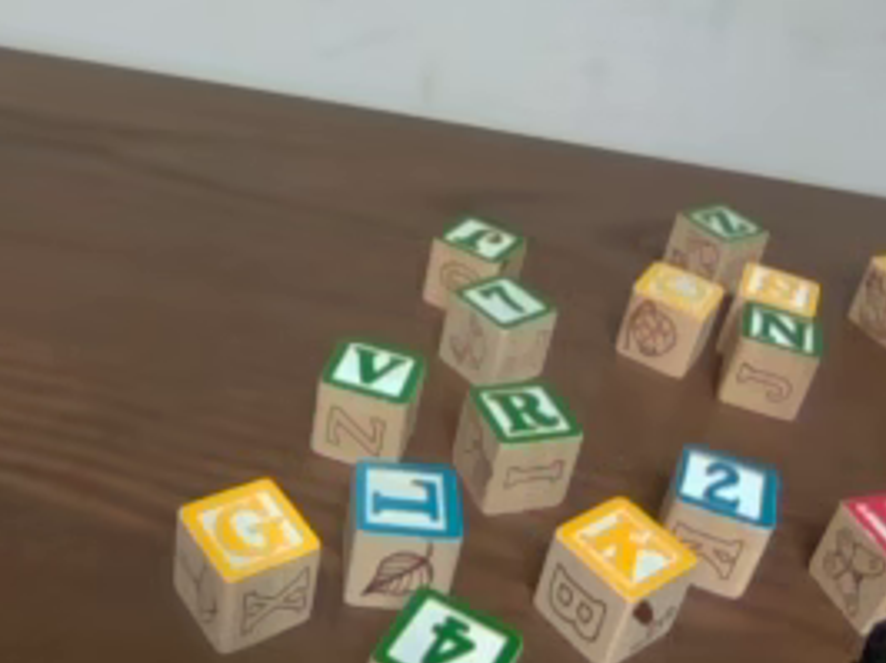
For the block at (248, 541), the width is 4.3cm.
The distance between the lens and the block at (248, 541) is 28.9cm.
